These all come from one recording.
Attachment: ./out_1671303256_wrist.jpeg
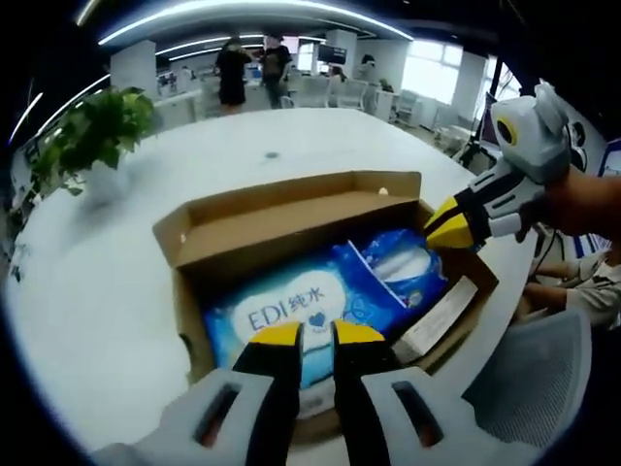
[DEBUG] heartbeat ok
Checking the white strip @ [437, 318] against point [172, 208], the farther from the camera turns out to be point [172, 208].
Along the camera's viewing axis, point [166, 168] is 43.3 cm out.
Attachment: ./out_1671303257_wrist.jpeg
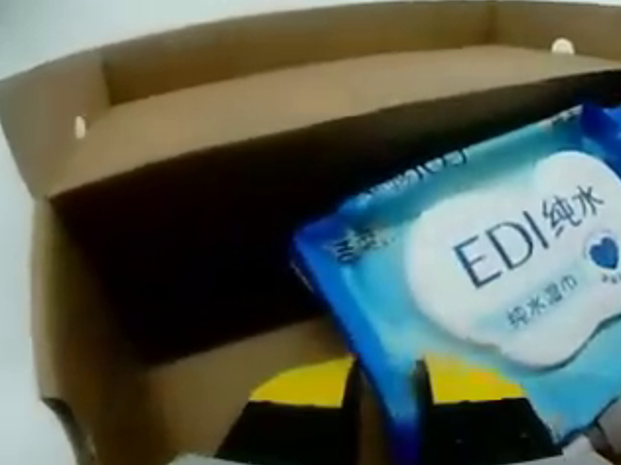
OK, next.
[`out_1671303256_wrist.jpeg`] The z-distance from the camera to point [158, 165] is 44.7 cm.
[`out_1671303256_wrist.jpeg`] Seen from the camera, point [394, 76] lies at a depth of 352.9 cm.
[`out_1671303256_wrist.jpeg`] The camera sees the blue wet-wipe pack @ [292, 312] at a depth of 17.5 cm.
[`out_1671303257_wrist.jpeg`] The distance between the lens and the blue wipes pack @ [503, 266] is 13.4 cm.
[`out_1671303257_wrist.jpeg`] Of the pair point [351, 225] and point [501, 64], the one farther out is point [501, 64].
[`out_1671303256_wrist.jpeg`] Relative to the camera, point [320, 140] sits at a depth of 59.7 cm.
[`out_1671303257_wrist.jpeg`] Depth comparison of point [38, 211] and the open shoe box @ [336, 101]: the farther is the open shoe box @ [336, 101].
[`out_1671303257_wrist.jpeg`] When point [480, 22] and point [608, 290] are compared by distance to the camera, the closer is point [608, 290].
